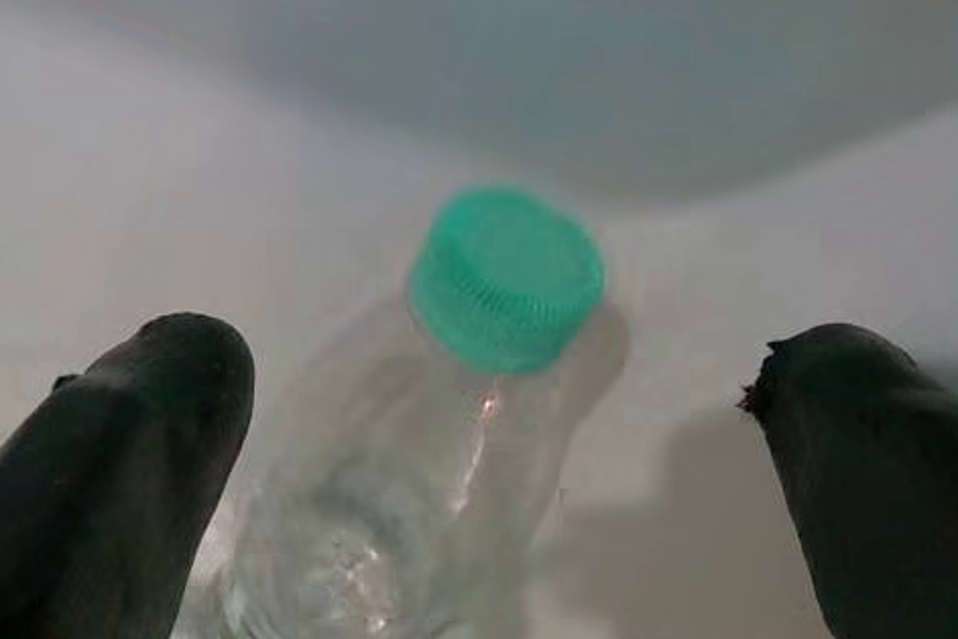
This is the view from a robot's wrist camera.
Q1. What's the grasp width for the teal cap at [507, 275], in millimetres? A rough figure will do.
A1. ~28 millimetres.

